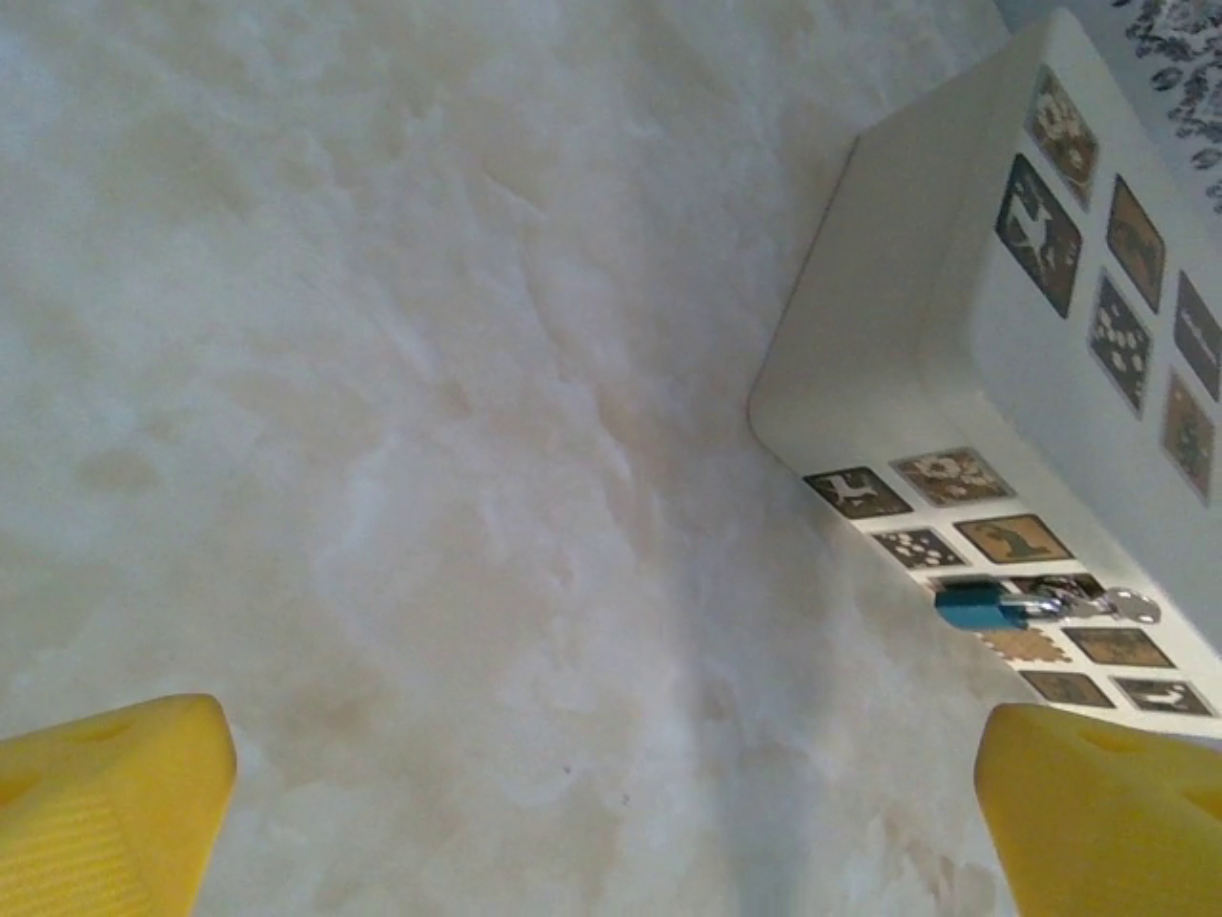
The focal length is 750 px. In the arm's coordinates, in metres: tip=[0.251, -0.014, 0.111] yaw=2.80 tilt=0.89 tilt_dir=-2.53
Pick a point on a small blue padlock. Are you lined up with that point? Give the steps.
Small blue padlock: at (980, 604)
Going straight down, the gripper lands at: (349, 693)
Gap right in the image ~ 0.217 m
Gap up in the image ~ 0.026 m
Image right, in the arm's axes = (cos(yaw), sin(yaw)) = (cos(2.80), sin(2.80)) = (-0.942, 0.335)
Image up, in the arm's axes = (-sin(yaw), cos(yaw)) = (-0.335, -0.942)
Move = gap right * image right + gap up * image up = 0.217 * (-0.942, 0.335) + 0.026 * (-0.335, -0.942) = (-0.213, 0.048) m
Goal = tip + move = (0.251, -0.014) + (-0.213, 0.048) = (0.038, 0.034) m
Length of the move = sqrt((-0.213)**2 + 0.048**2) = 0.218 m
Lined up (within 0.02 m)? 0.218 >= 0.02, so no
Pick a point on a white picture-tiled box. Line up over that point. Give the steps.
White picture-tiled box: at (917, 287)
Going straight down, the gripper lands at: (349, 693)
Gap right in the image ~ 0.137 m
Gap up in the image ~ 0.116 m
Image right, in the arm's axes = (cos(yaw), sin(yaw)) = (cos(2.80), sin(2.80)) = (-0.942, 0.335)
Image up, in the arm's axes = (-sin(yaw), cos(yaw)) = (-0.335, -0.942)
Move = gap right * image right + gap up * image up = 0.137 * (-0.942, 0.335) + 0.116 * (-0.335, -0.942) = (-0.168, -0.063) m
Goal = tip + move = (0.251, -0.014) + (-0.168, -0.063) = (0.083, -0.077) m
Length of the move = sqrt((-0.168)**2 + (-0.063)**2) = 0.179 m
Lined up before the move (within 0.02 m)? 0.179 >= 0.02, so no
